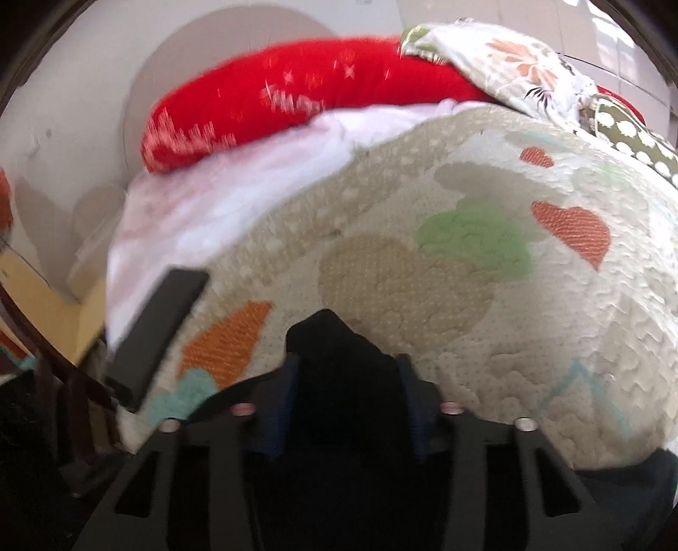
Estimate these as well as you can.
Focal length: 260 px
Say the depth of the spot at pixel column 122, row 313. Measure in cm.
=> It's 23.4 centimeters away.
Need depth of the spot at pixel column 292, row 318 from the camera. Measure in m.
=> It's 0.180 meters away.
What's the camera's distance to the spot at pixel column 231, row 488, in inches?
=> Maybe 1.8 inches.
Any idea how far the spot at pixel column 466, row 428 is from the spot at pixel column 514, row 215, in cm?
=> It comes to 19.9 centimeters.
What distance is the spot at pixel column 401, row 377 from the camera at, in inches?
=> About 4.0 inches from the camera.
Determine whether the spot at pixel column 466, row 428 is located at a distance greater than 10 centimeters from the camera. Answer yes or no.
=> no
